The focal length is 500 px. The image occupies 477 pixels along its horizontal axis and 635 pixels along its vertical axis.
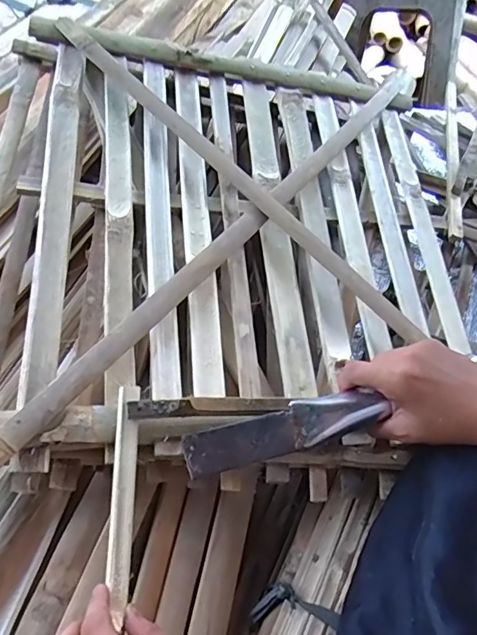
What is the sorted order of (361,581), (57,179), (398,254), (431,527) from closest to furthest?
(431,527)
(361,581)
(57,179)
(398,254)

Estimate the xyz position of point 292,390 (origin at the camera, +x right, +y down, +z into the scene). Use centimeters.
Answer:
(5.1, 7.0, 47.8)

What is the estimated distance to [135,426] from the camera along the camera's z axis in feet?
1.336

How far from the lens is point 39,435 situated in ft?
1.281

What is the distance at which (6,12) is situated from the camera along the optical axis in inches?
35.47

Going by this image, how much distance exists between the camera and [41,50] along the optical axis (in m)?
0.622

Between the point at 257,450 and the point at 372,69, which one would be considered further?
the point at 372,69

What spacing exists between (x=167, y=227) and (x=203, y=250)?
51 millimetres

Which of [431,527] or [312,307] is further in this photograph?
[312,307]

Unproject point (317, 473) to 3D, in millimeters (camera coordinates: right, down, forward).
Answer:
(74, 147, 471)

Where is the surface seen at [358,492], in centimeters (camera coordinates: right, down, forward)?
(11.5, 16.7, 47.9)

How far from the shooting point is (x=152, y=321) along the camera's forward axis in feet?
1.501

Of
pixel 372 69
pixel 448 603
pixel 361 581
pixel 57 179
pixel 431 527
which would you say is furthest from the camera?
pixel 372 69

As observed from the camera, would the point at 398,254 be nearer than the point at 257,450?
No

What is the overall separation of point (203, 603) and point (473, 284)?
1.890ft

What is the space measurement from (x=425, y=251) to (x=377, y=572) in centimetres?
37.2

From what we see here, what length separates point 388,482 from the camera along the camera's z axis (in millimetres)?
482

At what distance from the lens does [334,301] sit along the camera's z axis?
53.3 centimetres

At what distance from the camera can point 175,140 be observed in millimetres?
566

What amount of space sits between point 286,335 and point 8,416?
0.260 metres

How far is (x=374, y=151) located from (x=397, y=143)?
0.047 metres

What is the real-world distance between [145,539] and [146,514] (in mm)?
21

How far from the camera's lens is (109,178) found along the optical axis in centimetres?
52.9
